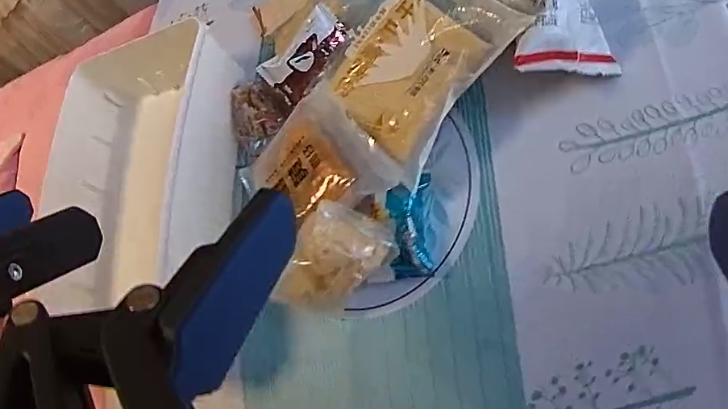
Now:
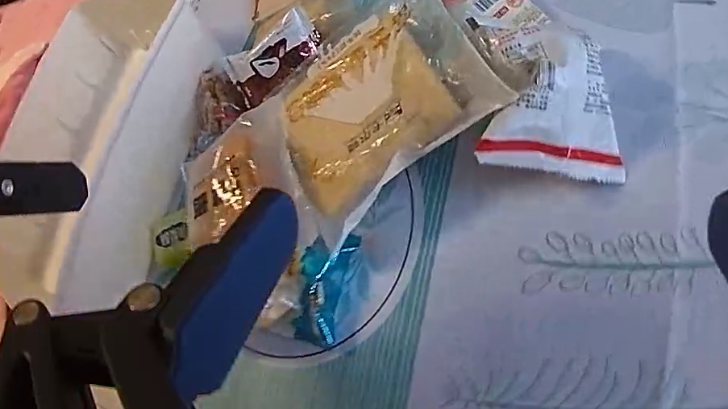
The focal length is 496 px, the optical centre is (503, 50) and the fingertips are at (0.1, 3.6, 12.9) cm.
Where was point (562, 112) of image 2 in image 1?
[568, 25]
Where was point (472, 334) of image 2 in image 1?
[544, 220]
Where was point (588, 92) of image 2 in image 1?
[581, 8]
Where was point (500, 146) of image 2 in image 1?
[530, 59]
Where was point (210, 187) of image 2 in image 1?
[285, 173]
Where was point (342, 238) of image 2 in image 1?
[417, 176]
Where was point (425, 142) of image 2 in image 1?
[472, 73]
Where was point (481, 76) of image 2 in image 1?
[500, 14]
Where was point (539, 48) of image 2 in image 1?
out of view
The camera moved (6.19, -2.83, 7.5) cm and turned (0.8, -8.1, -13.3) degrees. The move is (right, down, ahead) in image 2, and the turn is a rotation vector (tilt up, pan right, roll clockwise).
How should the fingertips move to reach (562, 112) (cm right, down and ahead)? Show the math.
In image 1: (568, 25)
Lens distortion: small
With the camera's turn undone = (568, 25) rotated by (-0.8, 8.1, 13.3) degrees = (644, 56)
Shift in x = 644 - 562 = 82 px
Pixels from centre = 644 - 503 = 141 px
Depth = (focal length * move right - pixels from centre * move ahead) / shift = (496 * 6.19 - 141 * 7.5) / 82 = (3070.24 - 1057.5) / 82 = 2012.74 / 82 = 24.5 cm
Right of the camera = (x - centre x) * depth / focal length = (562 - 503) * 24.5 / 496 = 2.9 cm
Down from the camera = (y - centre y) * depth / focal length = (112 - 50) * 24.5 / 496 = 3.1 cm
Offset = (right, down, depth) - fingertips = (2.9, 3.1, 24.5) - (0.1, 3.6, 12.9) = (2.8, -0.5, 11.6) cm
Between the fingers? no
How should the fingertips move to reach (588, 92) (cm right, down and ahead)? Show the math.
In image 1: (581, 8)
Lens distortion: small
With the camera's turn undone = (581, 8) rotated by (-0.8, 8.1, 13.3) degrees = (661, 42)
Shift in x = 661 - 588 = 73 px
Pixels from centre = 661 - 503 = 158 px
Depth = (focal length * move right - pixels from centre * move ahead) / shift = (496 * 6.19 - 158 * 7.5) / 73 = (3070.24 - 1185) / 73 = 1885.24 / 73 = 25.8 cm
Right of the camera = (x - centre x) * depth / focal length = (588 - 503) * 25.8 / 496 = 4.4 cm
Down from the camera = (y - centre y) * depth / focal length = (92 - 50) * 25.8 / 496 = 2.2 cm
Offset = (right, down, depth) - fingertips = (4.4, 2.2, 25.8) - (0.1, 3.6, 12.9) = (4.3, -1.4, 12.9) cm
Between the fingers? no
